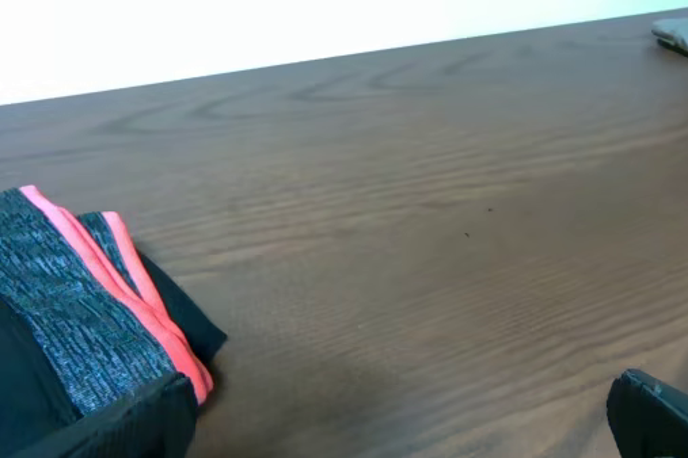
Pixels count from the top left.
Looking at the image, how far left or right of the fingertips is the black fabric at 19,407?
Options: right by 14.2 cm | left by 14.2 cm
left by 14.2 cm
